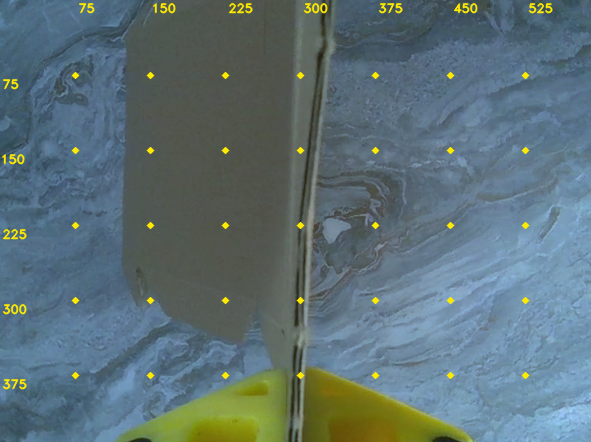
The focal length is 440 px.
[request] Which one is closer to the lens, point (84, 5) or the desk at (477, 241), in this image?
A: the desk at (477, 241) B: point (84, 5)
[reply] A: the desk at (477, 241)
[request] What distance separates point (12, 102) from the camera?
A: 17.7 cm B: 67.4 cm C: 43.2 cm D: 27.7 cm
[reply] C: 43.2 cm
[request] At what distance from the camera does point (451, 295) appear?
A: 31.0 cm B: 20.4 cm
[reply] A: 31.0 cm
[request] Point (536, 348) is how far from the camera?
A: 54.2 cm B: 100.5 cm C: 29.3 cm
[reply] C: 29.3 cm
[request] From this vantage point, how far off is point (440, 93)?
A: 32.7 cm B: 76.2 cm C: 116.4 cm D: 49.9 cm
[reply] A: 32.7 cm
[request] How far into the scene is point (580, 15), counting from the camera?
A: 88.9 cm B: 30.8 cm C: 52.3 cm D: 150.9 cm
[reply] B: 30.8 cm
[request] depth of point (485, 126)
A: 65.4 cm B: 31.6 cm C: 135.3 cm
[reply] B: 31.6 cm
